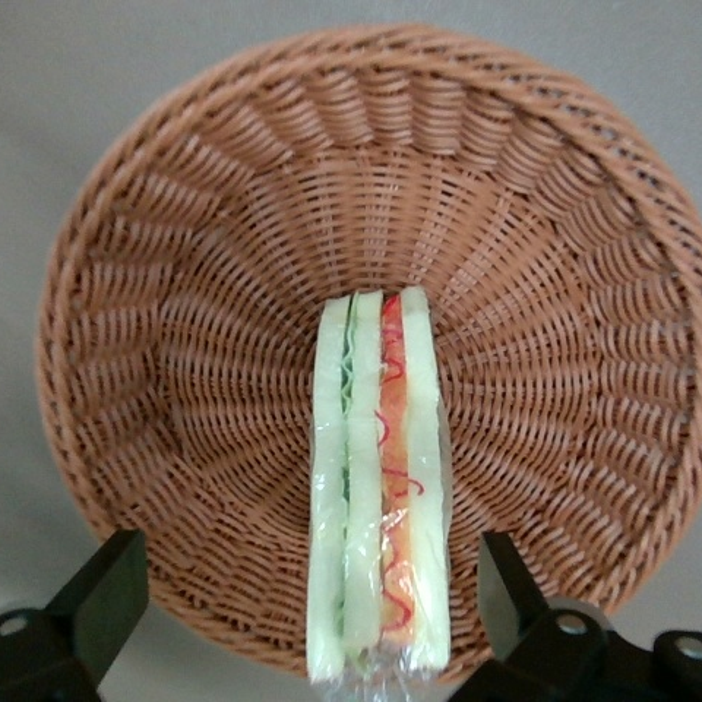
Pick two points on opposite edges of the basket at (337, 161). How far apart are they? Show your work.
Physical span ≈ 28.8 cm
Opposite edges: (71, 489), (695, 212)
Apparent span = √((695 − 71)² + (489 − 212)²) = 683 px
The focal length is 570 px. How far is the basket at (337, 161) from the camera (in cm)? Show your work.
Depth = focal length × physical span ÷ apparent span = 570 × 28.8 ÷ 683 = 24.0 cm
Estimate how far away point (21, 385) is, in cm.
30.7
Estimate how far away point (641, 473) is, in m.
0.254
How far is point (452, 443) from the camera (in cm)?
28.6
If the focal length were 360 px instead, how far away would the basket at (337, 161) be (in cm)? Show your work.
Depth = focal length × physical span ÷ apparent span = 360 × 28.8 ÷ 683 = 15.2 cm
